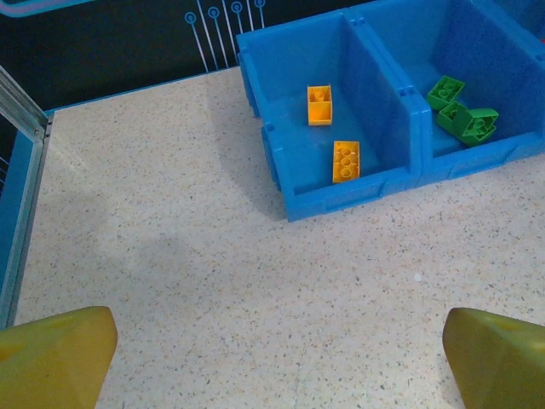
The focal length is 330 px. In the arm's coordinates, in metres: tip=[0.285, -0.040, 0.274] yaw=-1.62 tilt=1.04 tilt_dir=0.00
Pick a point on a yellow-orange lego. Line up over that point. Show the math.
Yellow-orange lego: at (345, 151)
Spot straight below the gripper: (300, 387)
Error right in the image ≈ 0.067 m
Error up in the image ≈ 0.265 m
Image right, in the arm's axes = (cos(yaw), sin(yaw)) = (cos(-1.62), sin(-1.62)) = (-0.049, -0.999)
Image up, in the arm's axes = (-sin(yaw), cos(yaw)) = (0.999, -0.049)
Move = error right · image right + error up · image up = 0.067 · (-0.049, -0.999) + 0.265 · (0.999, -0.049) = (0.261, -0.080) m
Goal = tip + move = (0.285, -0.040) + (0.261, -0.080) = (0.546, -0.120) m
Length of the move = √(0.261² + (-0.080)²) = 0.273 m
Lined up before moving (within 0.02 m)? 0.273 ≥ 0.02, so no
